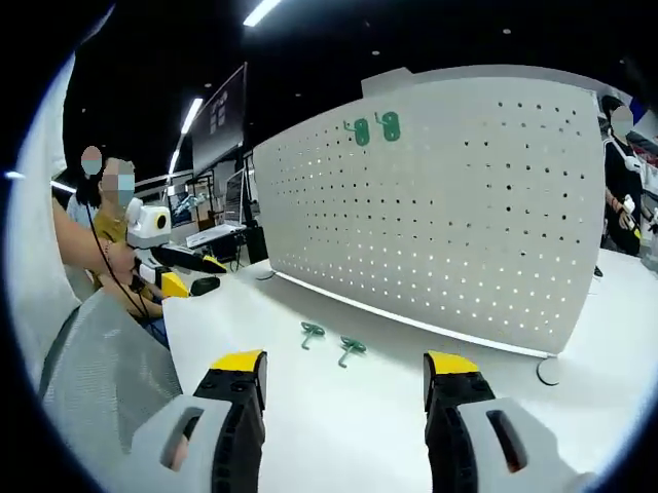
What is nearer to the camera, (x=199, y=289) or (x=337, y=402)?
(x=337, y=402)

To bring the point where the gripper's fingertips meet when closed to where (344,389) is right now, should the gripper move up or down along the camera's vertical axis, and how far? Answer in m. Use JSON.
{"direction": "down", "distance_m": 0.118}

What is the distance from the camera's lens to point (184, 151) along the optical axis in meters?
3.692

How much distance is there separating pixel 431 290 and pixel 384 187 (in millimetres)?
169

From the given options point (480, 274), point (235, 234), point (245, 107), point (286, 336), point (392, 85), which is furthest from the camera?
point (392, 85)

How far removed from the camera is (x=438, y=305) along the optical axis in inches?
11.88

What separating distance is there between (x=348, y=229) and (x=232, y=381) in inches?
13.08

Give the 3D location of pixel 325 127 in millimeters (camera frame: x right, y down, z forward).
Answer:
(-28, -222, 342)

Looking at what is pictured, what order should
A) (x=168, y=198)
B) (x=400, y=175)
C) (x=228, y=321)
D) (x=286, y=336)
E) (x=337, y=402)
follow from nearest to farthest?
(x=337, y=402) < (x=400, y=175) < (x=286, y=336) < (x=228, y=321) < (x=168, y=198)

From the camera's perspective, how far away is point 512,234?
0.202 metres

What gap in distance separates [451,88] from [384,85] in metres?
2.965

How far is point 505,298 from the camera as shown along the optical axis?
0.225 metres

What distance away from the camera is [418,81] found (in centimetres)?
209.7

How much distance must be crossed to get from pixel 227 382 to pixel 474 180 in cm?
28.9

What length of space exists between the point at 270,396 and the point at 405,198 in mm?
324

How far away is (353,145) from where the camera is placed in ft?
1.041

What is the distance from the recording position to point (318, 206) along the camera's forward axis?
1.357ft

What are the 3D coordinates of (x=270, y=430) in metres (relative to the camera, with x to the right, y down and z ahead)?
(-0.078, 0.200, 0.172)

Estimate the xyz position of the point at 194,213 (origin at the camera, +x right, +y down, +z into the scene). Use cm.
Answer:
(-340.3, -91.1, 418.4)

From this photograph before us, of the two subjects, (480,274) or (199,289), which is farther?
(199,289)

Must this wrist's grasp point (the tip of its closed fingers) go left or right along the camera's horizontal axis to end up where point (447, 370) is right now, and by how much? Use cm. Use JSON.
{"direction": "right", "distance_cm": 3.5}

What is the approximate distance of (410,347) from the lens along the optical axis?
0.293 m

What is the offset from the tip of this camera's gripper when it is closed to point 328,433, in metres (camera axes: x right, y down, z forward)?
(-0.025, 0.140, 0.045)

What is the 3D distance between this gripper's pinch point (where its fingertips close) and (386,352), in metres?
0.196

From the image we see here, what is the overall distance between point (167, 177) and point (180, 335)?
19.671ft

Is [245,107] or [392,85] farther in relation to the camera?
[392,85]

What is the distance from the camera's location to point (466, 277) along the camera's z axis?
260 millimetres
